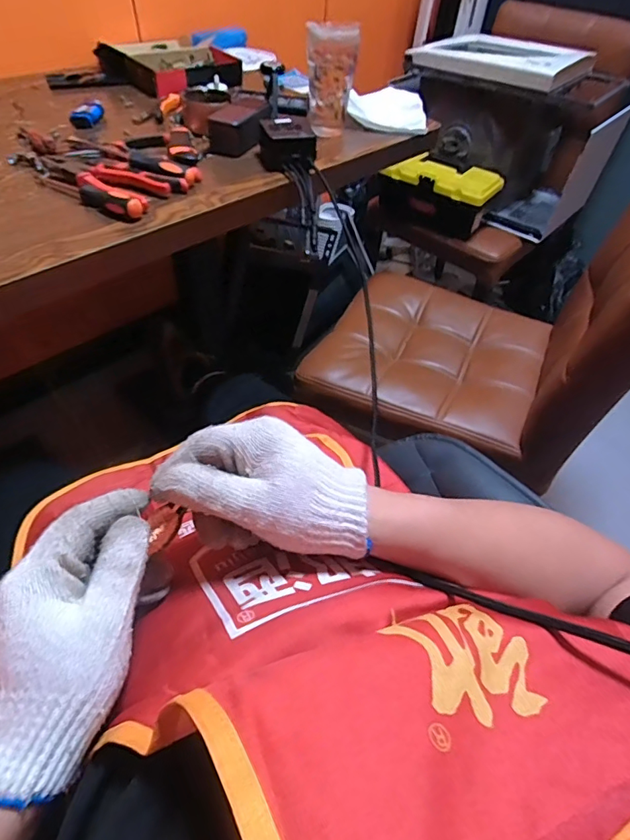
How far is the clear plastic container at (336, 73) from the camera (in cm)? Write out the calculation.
Opposite edges: (333, 23), (333, 137)
Real size ≈ 18.1 cm
Size in the image = 137 - 23 = 114 px
Focal length ≈ 480 px
Distance from the camera = focal length · real size / size in the image = 480 · 18.1 / 114 = 76.2 cm
